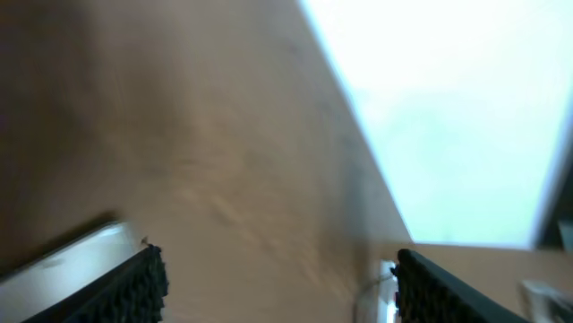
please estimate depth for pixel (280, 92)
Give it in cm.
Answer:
38.3
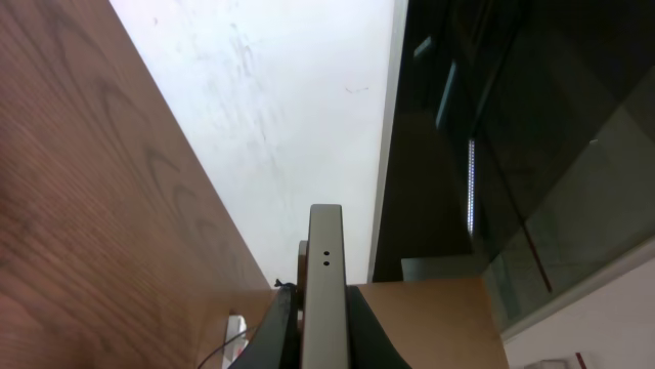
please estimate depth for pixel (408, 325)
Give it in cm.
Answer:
110.2
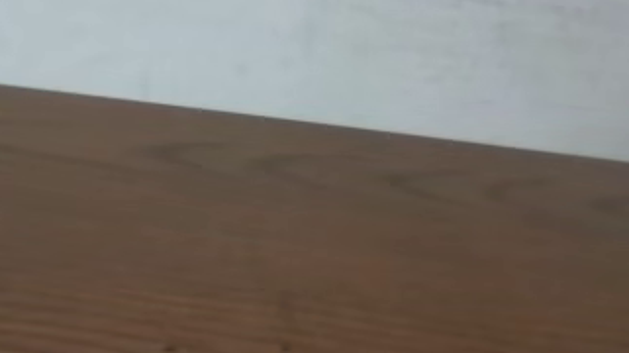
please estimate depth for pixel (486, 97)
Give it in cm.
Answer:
65.5
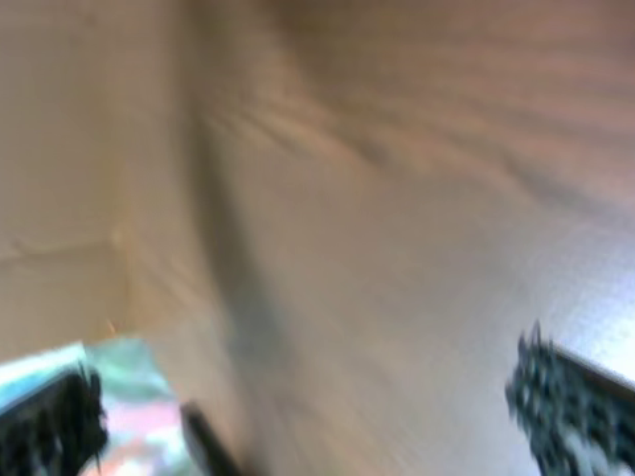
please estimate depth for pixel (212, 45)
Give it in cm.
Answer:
34.9
